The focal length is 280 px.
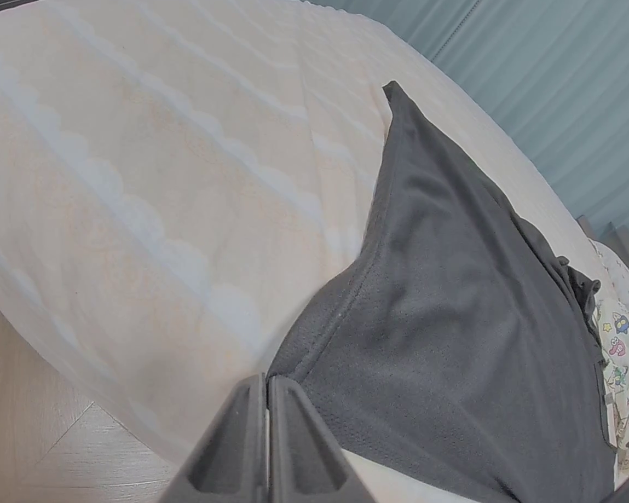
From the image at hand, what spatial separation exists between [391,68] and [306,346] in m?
0.61

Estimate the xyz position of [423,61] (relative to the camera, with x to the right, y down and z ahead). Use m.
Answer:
(0.442, -0.710, 0.938)

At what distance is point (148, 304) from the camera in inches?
3.95

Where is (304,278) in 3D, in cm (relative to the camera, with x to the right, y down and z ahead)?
(-0.5, 1.4, 14.1)

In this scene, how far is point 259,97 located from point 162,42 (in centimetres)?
9.8

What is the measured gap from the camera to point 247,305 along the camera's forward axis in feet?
0.39

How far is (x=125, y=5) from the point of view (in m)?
0.17

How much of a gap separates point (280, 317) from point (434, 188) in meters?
0.21

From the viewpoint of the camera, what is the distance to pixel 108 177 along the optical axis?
0.11m

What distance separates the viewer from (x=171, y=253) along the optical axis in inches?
4.35

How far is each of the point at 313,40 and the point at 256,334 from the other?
1.508 ft

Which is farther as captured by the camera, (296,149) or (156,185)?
(296,149)

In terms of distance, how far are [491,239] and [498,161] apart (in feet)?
1.45

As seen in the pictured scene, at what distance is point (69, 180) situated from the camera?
97 millimetres

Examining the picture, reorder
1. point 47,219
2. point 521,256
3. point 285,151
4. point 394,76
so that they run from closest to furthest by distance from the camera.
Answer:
point 47,219, point 285,151, point 521,256, point 394,76

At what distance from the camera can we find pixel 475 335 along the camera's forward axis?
0.19 m

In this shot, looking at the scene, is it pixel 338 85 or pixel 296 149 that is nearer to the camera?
pixel 296 149

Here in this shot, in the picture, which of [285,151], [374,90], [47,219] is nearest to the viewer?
[47,219]

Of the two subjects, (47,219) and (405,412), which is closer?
(47,219)

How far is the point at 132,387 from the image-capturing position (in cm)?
10.2

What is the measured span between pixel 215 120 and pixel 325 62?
26.7 centimetres

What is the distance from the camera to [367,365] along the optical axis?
0.14m

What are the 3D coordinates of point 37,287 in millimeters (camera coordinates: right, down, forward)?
(-126, 19, 93)
